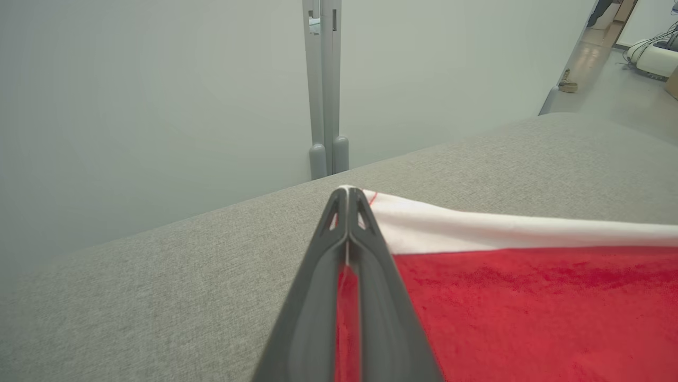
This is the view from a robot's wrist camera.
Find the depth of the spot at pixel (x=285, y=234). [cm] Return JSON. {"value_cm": 23.6}
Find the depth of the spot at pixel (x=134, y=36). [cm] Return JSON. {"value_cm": 34.1}
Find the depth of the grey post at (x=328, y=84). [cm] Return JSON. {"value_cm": 51.8}
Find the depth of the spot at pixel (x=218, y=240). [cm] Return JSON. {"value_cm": 23.1}
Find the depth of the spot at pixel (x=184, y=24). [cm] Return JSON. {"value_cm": 35.9}
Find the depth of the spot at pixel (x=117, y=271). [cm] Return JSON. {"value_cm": 20.5}
